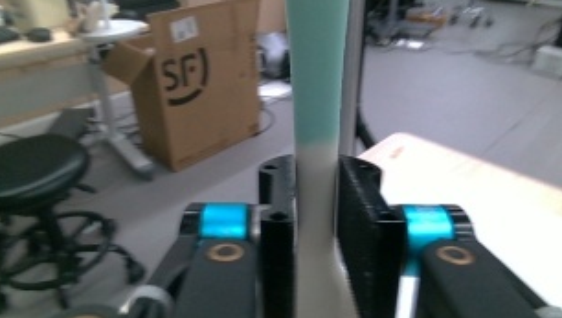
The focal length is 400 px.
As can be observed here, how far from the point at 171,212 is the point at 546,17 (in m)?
4.358

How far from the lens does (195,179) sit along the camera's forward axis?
1.766m

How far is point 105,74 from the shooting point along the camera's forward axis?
6.064ft

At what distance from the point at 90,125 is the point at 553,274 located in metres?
2.205

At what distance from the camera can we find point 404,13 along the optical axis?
4048mm

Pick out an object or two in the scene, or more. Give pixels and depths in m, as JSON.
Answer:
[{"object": "upright teal-and-white spatula", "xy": [318, 89], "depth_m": 0.090}]

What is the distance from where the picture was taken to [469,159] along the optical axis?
0.664 meters

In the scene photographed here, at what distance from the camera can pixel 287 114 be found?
2304 millimetres

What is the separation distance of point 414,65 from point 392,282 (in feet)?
10.314

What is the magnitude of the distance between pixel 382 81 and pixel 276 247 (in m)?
2.787

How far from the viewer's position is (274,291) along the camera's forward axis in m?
0.078

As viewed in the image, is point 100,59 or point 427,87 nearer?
point 100,59

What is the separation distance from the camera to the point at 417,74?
2815 mm

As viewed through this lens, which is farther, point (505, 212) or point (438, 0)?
point (438, 0)

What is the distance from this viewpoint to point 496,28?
3.801 meters

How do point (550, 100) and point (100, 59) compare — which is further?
point (550, 100)

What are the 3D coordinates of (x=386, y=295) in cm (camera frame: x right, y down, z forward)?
(2.1, 2.7, 7.8)

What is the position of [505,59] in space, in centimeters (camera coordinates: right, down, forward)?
(169.9, -74.8, 303.8)
